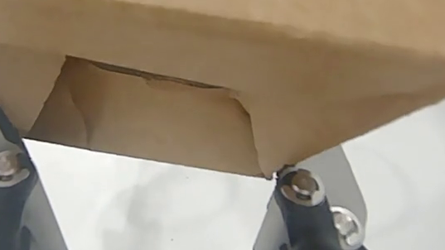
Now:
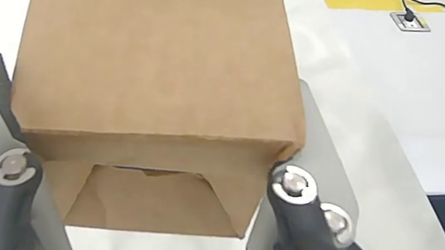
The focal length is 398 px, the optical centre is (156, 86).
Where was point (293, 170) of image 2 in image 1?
moved
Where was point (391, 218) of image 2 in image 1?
[438, 143]
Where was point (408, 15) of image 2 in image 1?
out of view
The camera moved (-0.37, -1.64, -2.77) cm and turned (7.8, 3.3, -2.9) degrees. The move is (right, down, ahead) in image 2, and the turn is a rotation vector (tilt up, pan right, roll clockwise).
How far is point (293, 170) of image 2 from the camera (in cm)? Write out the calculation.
Match in image 1: it moved, so can't triangulate
Depth by eye ≈ 9.3 cm
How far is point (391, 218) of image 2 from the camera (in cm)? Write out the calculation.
Match in image 1: (438, 143)
Lens distortion: too large to triangulate
Depth by eye ≈ 30.6 cm
